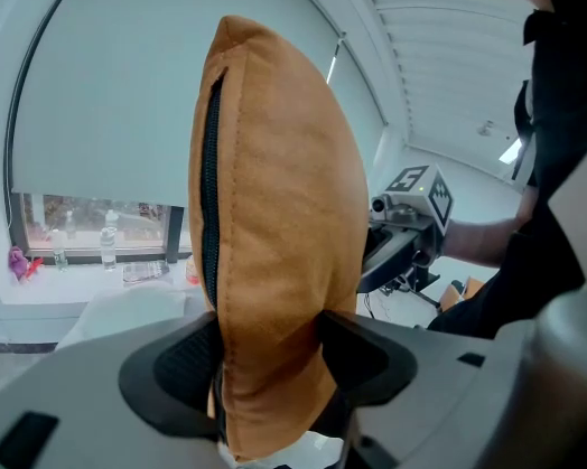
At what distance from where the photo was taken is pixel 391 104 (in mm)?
1919

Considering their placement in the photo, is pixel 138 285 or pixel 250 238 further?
pixel 138 285

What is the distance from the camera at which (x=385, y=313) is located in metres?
2.161

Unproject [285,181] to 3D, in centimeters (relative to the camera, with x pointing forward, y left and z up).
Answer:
(7.2, 0.3, 2.3)

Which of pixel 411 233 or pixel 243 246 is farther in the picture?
pixel 411 233

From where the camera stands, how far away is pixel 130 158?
1.716ft

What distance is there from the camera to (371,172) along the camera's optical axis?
260.8 centimetres

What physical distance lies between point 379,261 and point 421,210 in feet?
0.288

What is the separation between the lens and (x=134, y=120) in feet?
1.536

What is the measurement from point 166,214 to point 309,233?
1048mm

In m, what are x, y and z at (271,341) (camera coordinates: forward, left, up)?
(0.076, 0.010, -0.054)

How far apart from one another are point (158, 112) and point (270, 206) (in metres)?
0.929

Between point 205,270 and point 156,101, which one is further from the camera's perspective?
point 156,101

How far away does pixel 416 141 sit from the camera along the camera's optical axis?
2864 mm

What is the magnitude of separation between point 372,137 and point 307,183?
2.726 meters

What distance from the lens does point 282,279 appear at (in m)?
0.076

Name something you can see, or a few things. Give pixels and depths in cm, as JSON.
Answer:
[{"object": "cushion", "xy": [275, 280], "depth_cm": 7.4}]

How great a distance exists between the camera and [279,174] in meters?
0.070
